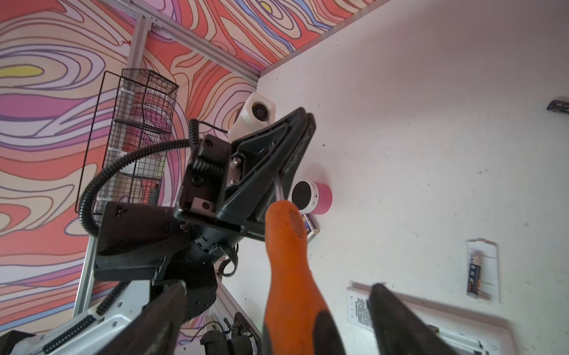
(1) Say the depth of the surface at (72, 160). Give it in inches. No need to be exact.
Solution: 20 in
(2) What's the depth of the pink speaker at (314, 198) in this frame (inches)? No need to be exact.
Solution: 15 in
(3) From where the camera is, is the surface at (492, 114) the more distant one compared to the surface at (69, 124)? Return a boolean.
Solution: false
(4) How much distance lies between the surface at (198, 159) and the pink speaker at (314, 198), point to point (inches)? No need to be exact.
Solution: 10 in
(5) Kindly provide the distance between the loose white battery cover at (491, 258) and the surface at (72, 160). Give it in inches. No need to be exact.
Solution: 33 in
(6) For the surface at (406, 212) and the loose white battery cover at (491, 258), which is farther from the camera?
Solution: the surface at (406, 212)
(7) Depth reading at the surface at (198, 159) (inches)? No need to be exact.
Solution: 6 in
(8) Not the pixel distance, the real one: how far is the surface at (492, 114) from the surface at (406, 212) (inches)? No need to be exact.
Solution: 6 in
